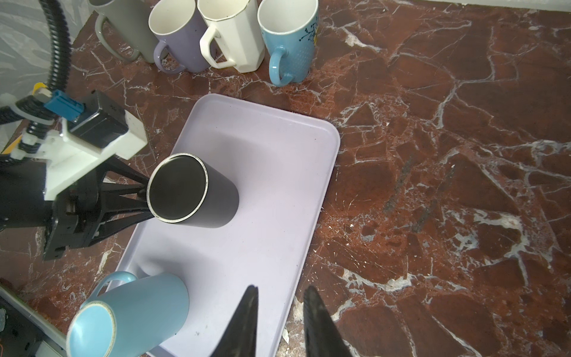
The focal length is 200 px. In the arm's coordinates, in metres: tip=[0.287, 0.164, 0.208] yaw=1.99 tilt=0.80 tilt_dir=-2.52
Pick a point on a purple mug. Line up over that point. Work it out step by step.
Purple mug: pixel (179, 35)
Going straight down, the gripper lands at: (303, 264)
Error right in the picture ≈ -0.185 m
Error up in the picture ≈ 0.332 m
Picture right, in the arm's axes = (cos(yaw), sin(yaw)) = (cos(1.99), sin(1.99)) = (-0.407, 0.913)
Picture up, in the arm's axes = (-sin(yaw), cos(yaw)) = (-0.913, -0.407)
Move = error right × picture right + error up × picture up = -0.185 × (-0.407, 0.913) + 0.332 × (-0.913, -0.407) = (-0.228, -0.304) m
Target = tip + move = (0.287, 0.164) + (-0.228, -0.304) = (0.059, -0.140) m
Distance to move = √((-0.228)² + (-0.304)²) = 0.380 m
Already lined up (within 0.02 m)? 0.380 ≥ 0.02, so no
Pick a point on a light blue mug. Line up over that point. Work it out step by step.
Light blue mug: pixel (123, 321)
Going straight down, the gripper lands at: (303, 264)
Error right in the picture ≈ -0.180 m
Error up in the picture ≈ -0.048 m
Picture right, in the arm's axes = (cos(yaw), sin(yaw)) = (cos(1.99), sin(1.99)) = (-0.407, 0.913)
Picture up, in the arm's axes = (-sin(yaw), cos(yaw)) = (-0.913, -0.407)
Move = error right × picture right + error up × picture up = -0.180 × (-0.407, 0.913) + (-0.048) × (-0.913, -0.407) = (0.117, -0.145) m
Target = tip + move = (0.287, 0.164) + (0.117, -0.145) = (0.404, 0.019) m
Distance to move = √(0.117² + (-0.145)²) = 0.186 m
Already lined up (within 0.02 m)? 0.186 ≥ 0.02, so no
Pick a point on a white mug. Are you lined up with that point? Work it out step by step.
White mug: pixel (230, 16)
Going straight down, the gripper lands at: (303, 264)
Error right in the picture ≈ -0.079 m
Error up in the picture ≈ 0.300 m
Picture right, in the arm's axes = (cos(yaw), sin(yaw)) = (cos(1.99), sin(1.99)) = (-0.407, 0.913)
Picture up, in the arm's axes = (-sin(yaw), cos(yaw)) = (-0.913, -0.407)
Move = error right × picture right + error up × picture up = -0.079 × (-0.407, 0.913) + 0.300 × (-0.913, -0.407) = (-0.242, -0.194) m
Target = tip + move = (0.287, 0.164) + (-0.242, -0.194) = (0.045, -0.030) m
Distance to move = √((-0.242)² + (-0.194)²) = 0.310 m
Lined up (within 0.02 m)? 0.310 ≥ 0.02, so no
